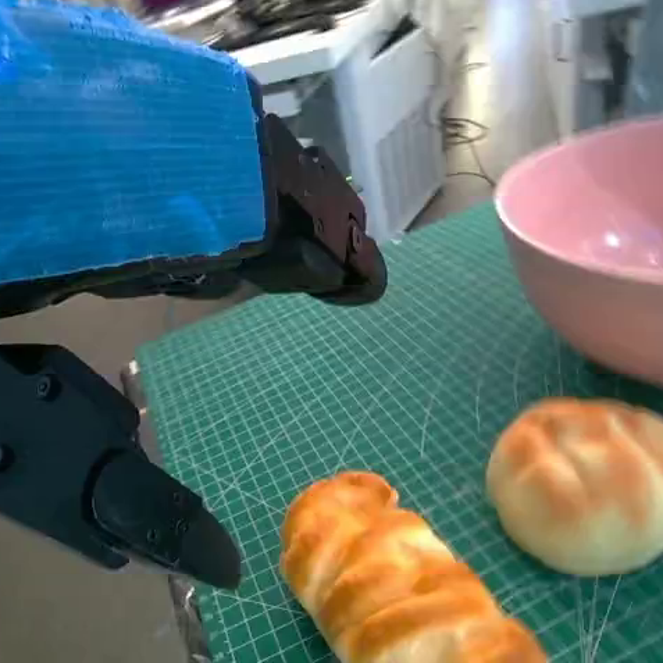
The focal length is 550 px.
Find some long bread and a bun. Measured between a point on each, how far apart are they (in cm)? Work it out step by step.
Long bread: at (402, 578), depth ≈ 18.8 cm
Bun: at (595, 483), depth ≈ 20.7 cm
Gap in the image plane ≈ 8.4 cm
Depth gap = 20.7 − 18.8 = 1.9 cm
Total distance = √(gap in the image plane² + depth gap²) = √(8.4² + 1.9²) = 8.6 cm
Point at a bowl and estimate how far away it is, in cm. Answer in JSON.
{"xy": [623, 252], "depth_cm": 34.5}
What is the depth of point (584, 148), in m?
0.34
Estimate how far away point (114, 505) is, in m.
0.09
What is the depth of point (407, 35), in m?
1.95
